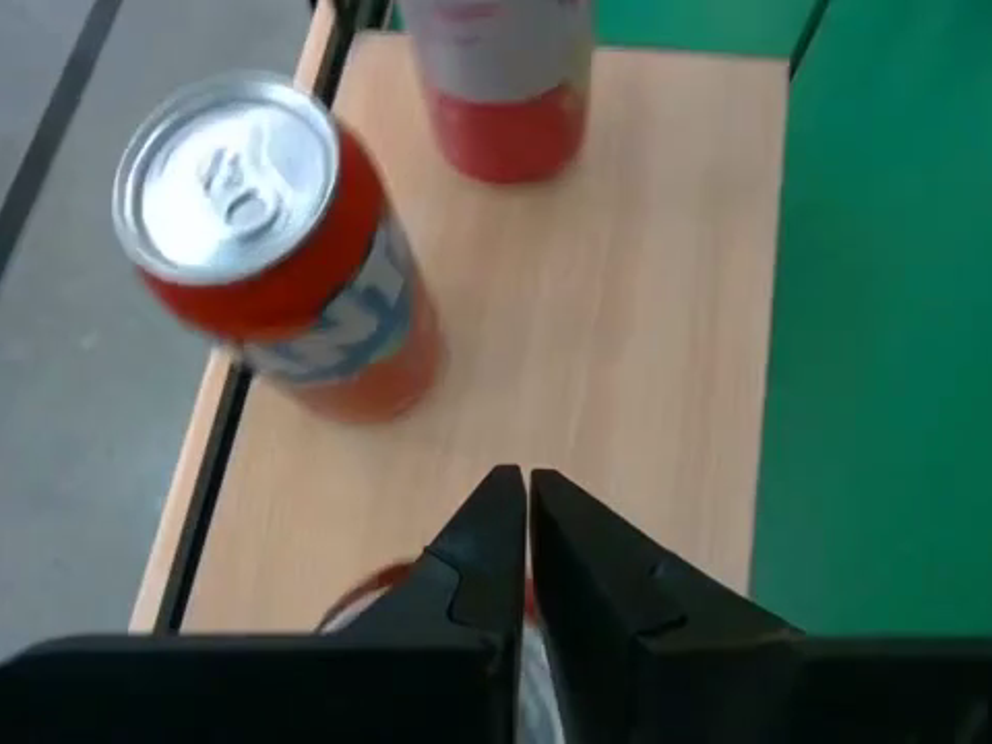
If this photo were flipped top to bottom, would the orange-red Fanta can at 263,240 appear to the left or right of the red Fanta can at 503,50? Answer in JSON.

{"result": "left"}

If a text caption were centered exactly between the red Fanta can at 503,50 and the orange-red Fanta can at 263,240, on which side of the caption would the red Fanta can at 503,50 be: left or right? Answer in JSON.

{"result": "right"}

